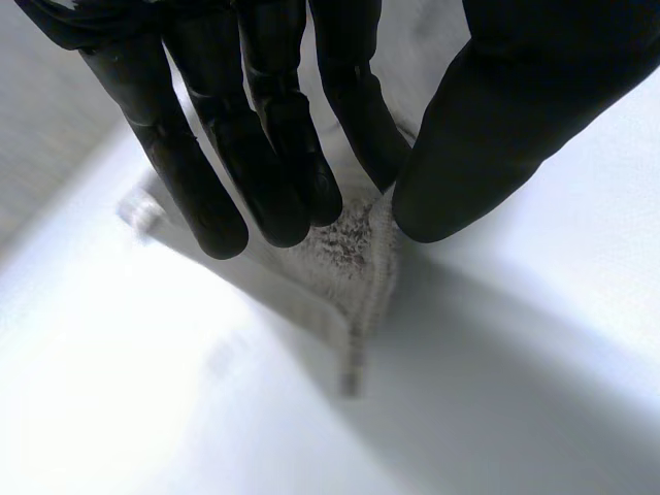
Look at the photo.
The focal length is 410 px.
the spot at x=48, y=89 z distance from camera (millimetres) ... 589
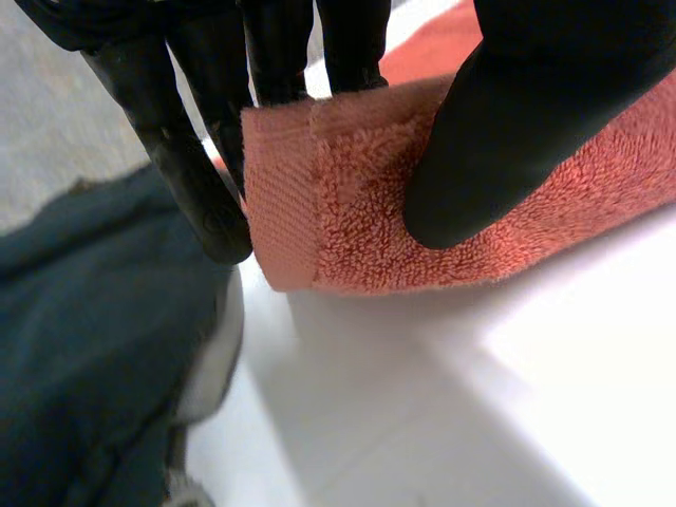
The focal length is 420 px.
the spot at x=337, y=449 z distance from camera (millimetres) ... 175
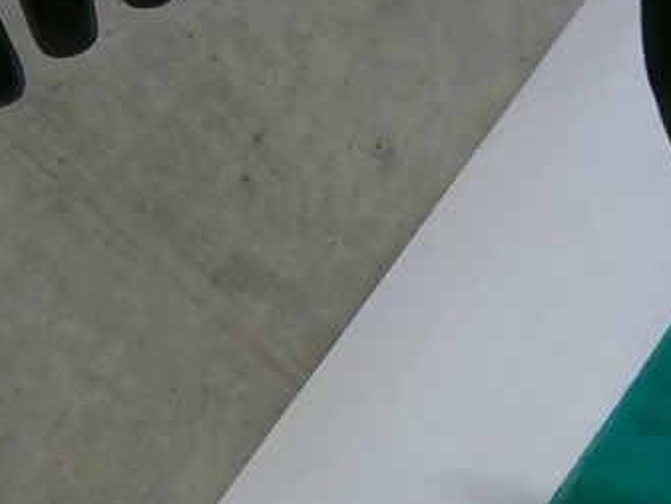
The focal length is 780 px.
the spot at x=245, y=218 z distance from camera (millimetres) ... 678
